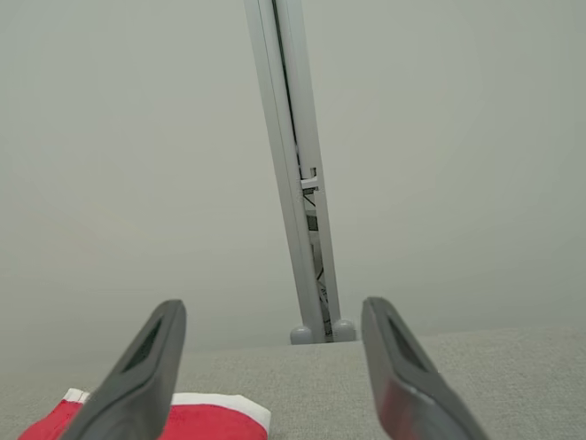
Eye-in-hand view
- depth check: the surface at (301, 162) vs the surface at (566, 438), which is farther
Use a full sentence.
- From the camera's viewpoint, the farther of the surface at (301, 162) and the surface at (566, 438) is the surface at (301, 162).
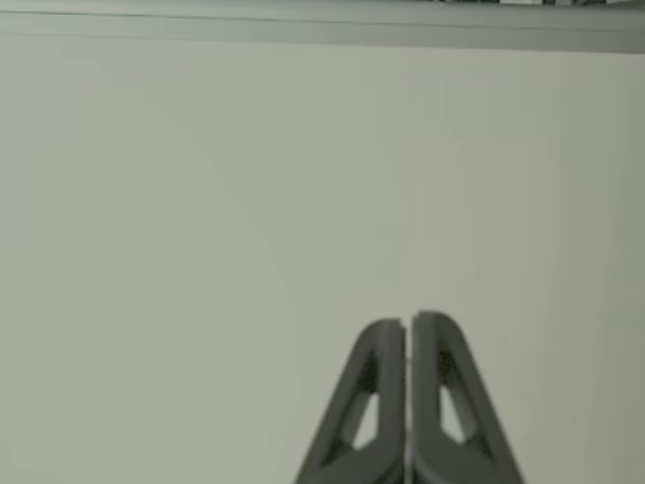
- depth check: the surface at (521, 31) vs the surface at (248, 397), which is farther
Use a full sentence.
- From the camera's viewpoint, the farther of the surface at (521, 31) and the surface at (248, 397) is the surface at (248, 397).
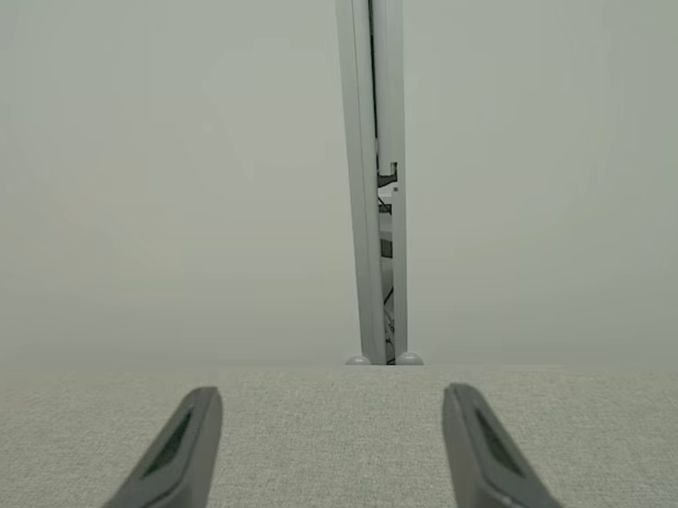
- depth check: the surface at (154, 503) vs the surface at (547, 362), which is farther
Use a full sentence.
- From the camera's viewpoint, the farther of the surface at (154, 503) and the surface at (547, 362) is the surface at (547, 362).
